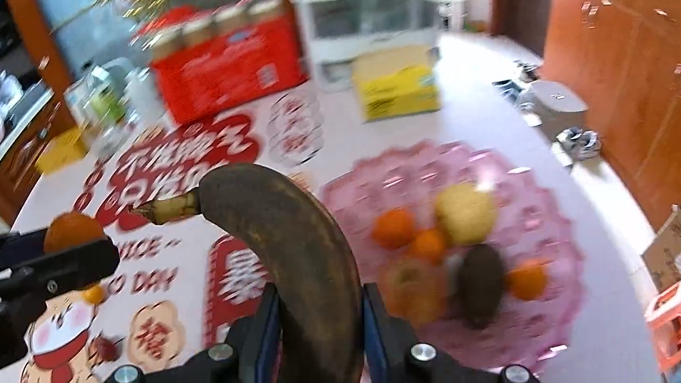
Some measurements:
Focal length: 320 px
Question: Which would use up less space in a suitcase: the yellow box near 392,81 or the small orange near 395,227?
Answer: the small orange

Question: Which would more easily pass through a narrow gap, the small orange near 395,227 or the yellow box near 392,81?
Answer: the small orange

